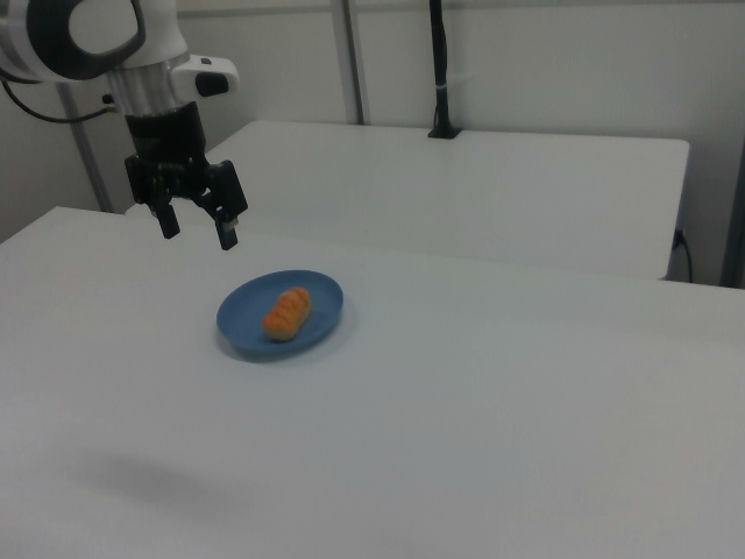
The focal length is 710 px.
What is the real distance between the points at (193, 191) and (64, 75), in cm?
19.1
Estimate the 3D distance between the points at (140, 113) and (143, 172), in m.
0.116
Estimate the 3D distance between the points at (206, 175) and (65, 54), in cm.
19.9
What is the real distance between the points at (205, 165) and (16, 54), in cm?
21.5
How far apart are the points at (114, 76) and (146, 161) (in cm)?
9.4
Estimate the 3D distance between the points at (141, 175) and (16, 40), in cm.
23.4
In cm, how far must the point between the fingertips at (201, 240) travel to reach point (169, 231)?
4.5
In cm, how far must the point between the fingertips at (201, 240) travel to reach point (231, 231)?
6.0
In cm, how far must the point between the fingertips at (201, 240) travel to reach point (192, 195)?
7.9
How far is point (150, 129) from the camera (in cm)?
72.8
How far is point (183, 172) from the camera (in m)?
0.773
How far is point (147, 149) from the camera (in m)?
0.743
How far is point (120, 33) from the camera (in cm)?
63.1
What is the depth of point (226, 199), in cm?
76.0
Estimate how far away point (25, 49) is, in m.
0.598
